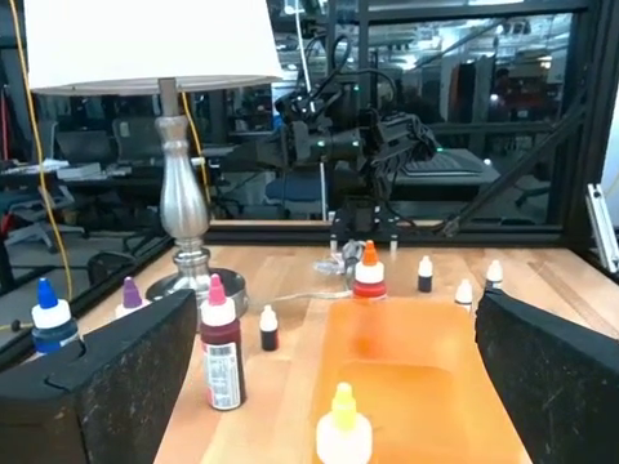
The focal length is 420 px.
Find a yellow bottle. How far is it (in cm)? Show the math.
Position in the image: (344, 419)
Edge pixels: (317, 422), (370, 422)
Apparent size = 370 - 317 = 53 px
True size ~ 2.6 cm
Distance = focal length * true size / apparent size = 420 * 2.6 / 53 = 20.6 cm
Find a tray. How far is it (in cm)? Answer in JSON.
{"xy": [406, 361], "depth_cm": 41.3}
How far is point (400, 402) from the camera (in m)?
0.355
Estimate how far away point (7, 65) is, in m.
2.948
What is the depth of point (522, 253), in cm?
70.2
